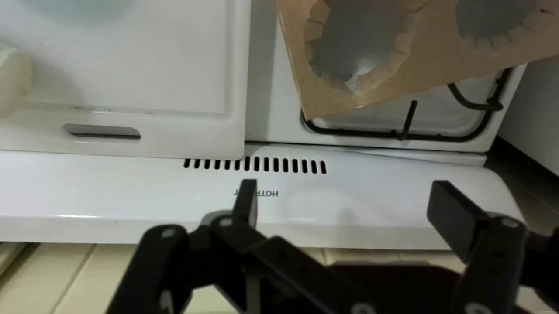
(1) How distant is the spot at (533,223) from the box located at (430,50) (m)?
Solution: 0.279 m
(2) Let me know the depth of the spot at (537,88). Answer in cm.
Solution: 35.9 cm
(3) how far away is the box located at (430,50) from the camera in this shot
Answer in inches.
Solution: 9.4 in
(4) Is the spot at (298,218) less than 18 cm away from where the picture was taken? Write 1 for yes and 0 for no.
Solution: 0
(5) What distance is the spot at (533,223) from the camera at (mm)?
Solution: 376 mm
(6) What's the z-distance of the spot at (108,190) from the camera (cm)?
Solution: 31.4 cm
